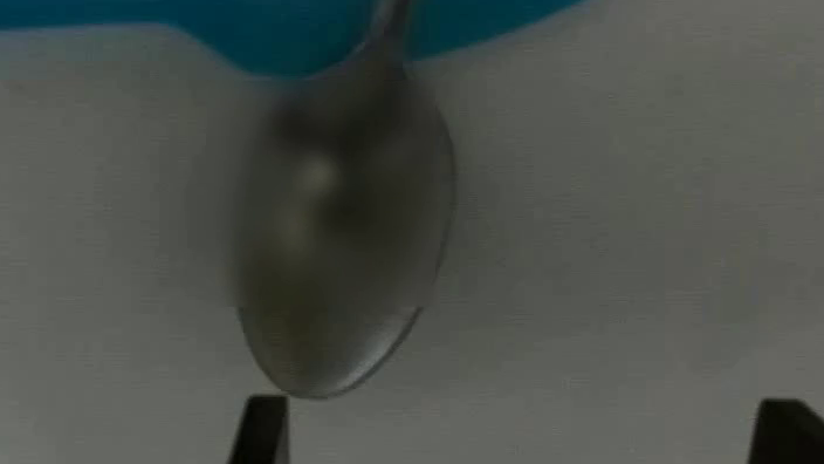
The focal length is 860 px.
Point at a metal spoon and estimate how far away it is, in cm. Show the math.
Location: (349, 193)
Edges: (265, 134), (453, 169)
Span in pixels = √((453 - 265)² + (169 - 134)²) = 191 px
True span ≈ 3.9 cm
Depth = focal length · true span / span in pixels = 860 · 3.9 / 191 = 17.6 cm
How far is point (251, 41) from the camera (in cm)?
16.4
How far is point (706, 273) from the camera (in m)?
0.188
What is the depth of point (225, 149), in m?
0.175
